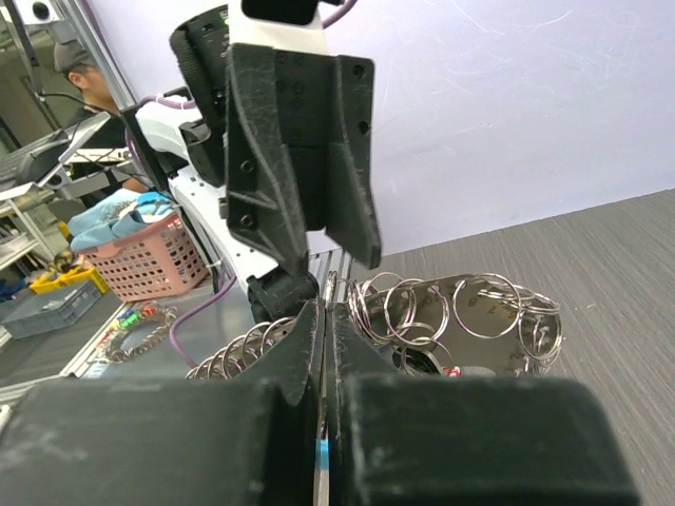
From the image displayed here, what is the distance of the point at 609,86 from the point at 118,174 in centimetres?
88.3

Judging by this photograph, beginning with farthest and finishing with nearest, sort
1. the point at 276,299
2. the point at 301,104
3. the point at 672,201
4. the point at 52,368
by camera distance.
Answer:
the point at 52,368, the point at 672,201, the point at 276,299, the point at 301,104

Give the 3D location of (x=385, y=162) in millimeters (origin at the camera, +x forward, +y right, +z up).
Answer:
(755, 98, 173)

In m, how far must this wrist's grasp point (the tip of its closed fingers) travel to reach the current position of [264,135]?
0.098

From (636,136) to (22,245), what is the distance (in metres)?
4.639

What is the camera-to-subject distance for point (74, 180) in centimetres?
81.5

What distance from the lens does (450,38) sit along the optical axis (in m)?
0.645

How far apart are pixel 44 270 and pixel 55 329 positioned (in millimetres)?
1031

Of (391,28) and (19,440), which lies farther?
(391,28)

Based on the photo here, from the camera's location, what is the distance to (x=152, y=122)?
0.485 metres

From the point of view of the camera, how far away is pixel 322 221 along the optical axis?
252 mm

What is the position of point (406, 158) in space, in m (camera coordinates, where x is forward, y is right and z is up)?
(0.746, 0.135, 0.178)

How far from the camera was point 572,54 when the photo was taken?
63.5 centimetres

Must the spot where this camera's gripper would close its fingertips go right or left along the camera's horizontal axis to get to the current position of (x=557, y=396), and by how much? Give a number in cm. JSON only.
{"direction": "right", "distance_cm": 2.1}

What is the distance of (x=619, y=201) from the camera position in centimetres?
68.6

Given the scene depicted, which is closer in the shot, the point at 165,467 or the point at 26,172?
the point at 165,467

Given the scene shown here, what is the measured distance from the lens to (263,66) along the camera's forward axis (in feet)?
0.681

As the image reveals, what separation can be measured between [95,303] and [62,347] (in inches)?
23.21

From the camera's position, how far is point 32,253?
12.918 ft

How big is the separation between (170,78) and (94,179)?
0.266m

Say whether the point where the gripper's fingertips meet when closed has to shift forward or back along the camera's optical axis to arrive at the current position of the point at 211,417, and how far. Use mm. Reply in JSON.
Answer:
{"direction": "back", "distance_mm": 115}

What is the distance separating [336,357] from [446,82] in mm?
691

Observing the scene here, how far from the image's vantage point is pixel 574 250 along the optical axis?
61.7 cm

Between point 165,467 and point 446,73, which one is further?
point 446,73

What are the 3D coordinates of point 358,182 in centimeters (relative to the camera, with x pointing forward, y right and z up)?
(20.4, 1.3, 3.7)

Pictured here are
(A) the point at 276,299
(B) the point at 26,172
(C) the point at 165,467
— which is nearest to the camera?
(C) the point at 165,467

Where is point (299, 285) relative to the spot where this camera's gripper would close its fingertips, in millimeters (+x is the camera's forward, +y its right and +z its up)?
(377, -39, -17)
